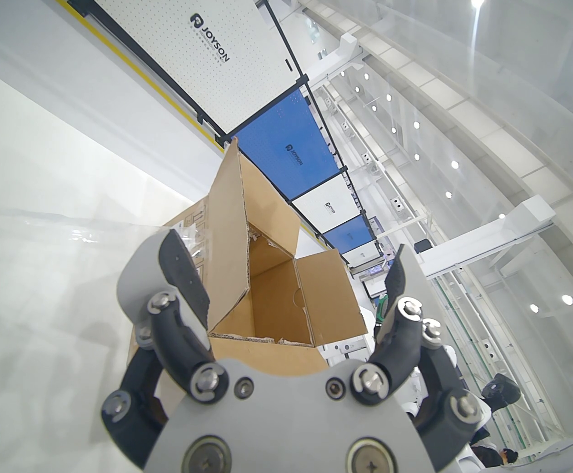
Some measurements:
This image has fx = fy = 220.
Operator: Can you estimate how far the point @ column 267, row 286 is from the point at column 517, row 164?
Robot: 6.29 metres.
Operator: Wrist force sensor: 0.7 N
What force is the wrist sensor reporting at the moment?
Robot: The wrist sensor is reporting a force of 0.7 N.
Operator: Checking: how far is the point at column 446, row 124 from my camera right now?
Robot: 5.36 metres.
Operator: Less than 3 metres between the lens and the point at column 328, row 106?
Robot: No.
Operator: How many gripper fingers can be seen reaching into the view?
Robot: Two gripper fingers can be seen, one on each side.
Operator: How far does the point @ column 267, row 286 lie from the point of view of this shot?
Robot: 0.59 metres.
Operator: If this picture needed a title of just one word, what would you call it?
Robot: Unboxing
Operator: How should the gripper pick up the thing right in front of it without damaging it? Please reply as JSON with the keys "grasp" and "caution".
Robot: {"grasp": "pinch one of the raised flaps or a side wall between the two fingers", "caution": "squeeze gently, since cardboard can crease or tear"}
